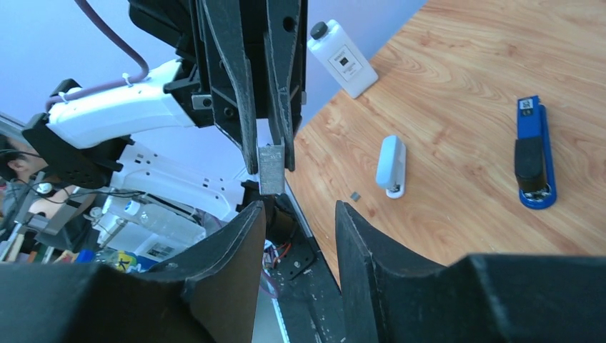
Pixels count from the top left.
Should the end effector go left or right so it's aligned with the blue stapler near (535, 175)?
right
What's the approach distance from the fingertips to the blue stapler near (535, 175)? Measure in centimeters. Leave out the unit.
12.6
